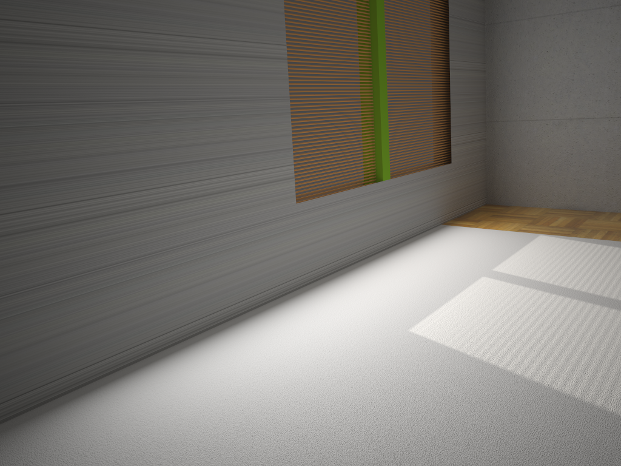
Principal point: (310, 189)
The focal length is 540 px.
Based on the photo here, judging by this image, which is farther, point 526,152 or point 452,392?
point 526,152

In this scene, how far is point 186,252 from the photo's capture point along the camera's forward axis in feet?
10.7

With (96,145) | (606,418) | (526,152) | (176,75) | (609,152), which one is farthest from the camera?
(526,152)

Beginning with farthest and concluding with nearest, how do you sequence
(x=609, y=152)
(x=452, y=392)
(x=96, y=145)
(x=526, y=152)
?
(x=526, y=152)
(x=609, y=152)
(x=96, y=145)
(x=452, y=392)

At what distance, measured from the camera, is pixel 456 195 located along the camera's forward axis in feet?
20.9

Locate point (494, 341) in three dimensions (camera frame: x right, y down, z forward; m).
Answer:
(1.04, 0.86, 3.04)

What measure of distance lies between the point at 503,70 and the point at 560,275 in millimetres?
3459

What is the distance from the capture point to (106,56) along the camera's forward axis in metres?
2.80

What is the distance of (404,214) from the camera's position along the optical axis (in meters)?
5.39

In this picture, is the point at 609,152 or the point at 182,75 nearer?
the point at 182,75

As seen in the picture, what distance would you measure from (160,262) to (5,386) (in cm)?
97

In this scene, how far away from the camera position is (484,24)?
6782 mm

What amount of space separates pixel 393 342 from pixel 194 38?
2.16m

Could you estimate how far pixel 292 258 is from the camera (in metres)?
4.06

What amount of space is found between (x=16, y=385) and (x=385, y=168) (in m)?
3.47

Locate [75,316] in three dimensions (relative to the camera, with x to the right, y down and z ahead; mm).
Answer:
(-1200, 645, 2737)

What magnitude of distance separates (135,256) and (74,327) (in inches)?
18.8

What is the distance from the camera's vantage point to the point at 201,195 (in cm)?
334

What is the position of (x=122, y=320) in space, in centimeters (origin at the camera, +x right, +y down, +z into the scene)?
(-103, 72, 295)

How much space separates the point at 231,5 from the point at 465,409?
2.70 meters

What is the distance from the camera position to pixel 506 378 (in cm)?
262

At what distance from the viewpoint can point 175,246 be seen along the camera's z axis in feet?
10.5

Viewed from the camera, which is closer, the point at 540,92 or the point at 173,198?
the point at 173,198
